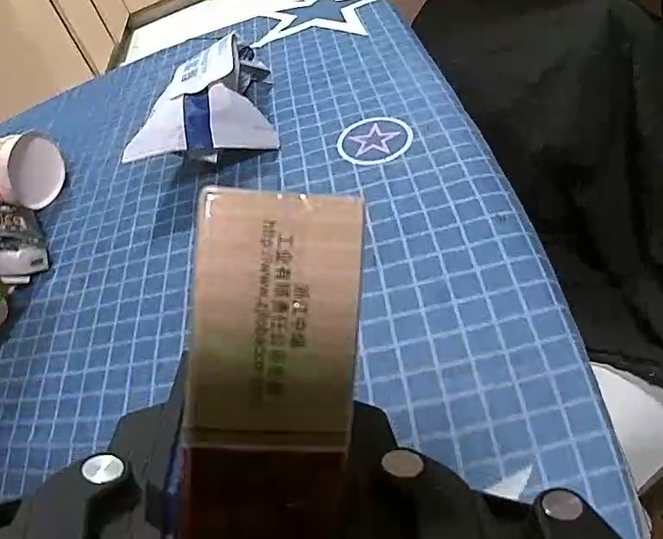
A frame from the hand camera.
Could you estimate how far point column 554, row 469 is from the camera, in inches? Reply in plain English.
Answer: Looking through the camera, point column 554, row 469 is about 5.8in away.
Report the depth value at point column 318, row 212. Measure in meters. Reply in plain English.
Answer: In this image, the depth of point column 318, row 212 is roughly 0.071m.
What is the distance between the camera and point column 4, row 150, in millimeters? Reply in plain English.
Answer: In camera coordinates, point column 4, row 150 has a depth of 290mm.
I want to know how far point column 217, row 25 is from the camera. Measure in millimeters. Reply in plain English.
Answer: Point column 217, row 25 lies at roughly 1906mm from the camera.
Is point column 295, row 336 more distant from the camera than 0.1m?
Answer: no
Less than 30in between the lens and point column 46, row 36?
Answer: no
